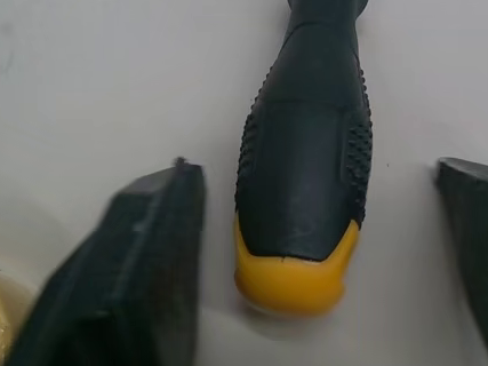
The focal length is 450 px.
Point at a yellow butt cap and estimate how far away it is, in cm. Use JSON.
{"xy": [294, 284], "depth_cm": 7.3}
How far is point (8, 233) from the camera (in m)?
0.09
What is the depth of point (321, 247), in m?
0.07
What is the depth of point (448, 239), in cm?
9.4
